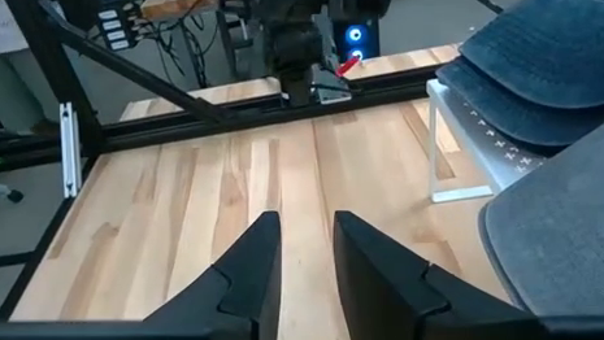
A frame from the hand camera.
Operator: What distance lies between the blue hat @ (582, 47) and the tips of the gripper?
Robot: ~9.8 in.
